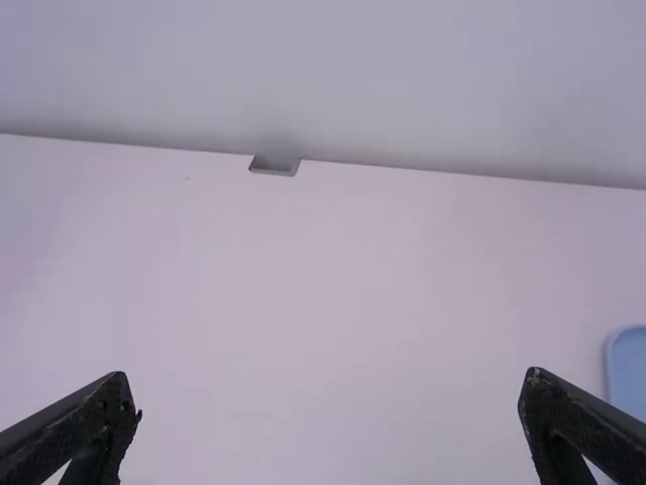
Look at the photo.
Taking 60cm as the threshold, is the spot at pixel (433, 458) beyond it from the camera? Yes or no? Answer: No.
Compute the depth of the spot at pixel (252, 276) in camera coordinates. Answer: 42.1cm.
Check whether the distance from the camera to the spot at pixel (142, 319) exceeds 30cm. Yes or no? Answer: Yes.
